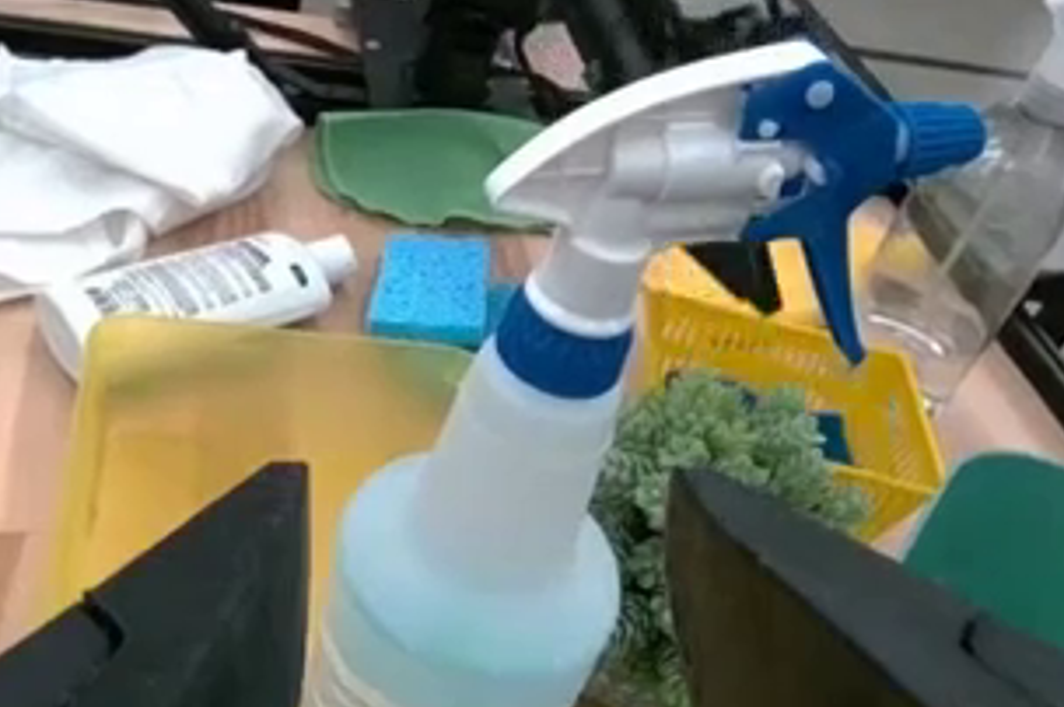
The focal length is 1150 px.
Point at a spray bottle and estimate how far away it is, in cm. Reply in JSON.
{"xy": [740, 148], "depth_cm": 25.0}
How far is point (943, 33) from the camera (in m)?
3.863
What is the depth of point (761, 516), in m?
0.091
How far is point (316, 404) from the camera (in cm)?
57.7
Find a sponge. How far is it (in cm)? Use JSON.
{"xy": [428, 299], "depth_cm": 64.4}
